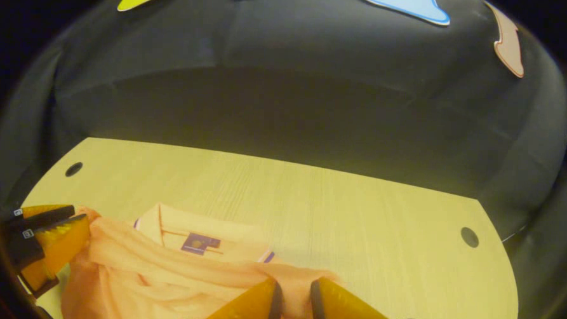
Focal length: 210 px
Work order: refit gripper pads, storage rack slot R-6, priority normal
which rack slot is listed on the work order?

The work order lists rack slot R-6.

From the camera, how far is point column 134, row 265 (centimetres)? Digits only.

13.7

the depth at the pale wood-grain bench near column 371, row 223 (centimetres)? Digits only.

24.6

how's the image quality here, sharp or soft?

Soft and a bit hazy

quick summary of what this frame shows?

Yellow and black gripper jaws are at a peach-orange collared garment lying on a pale wood-grain table, with a dark sheet behind it.

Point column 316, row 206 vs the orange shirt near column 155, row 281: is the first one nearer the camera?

no

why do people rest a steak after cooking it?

Resting lets the juices settle so less runs out when you cut it.

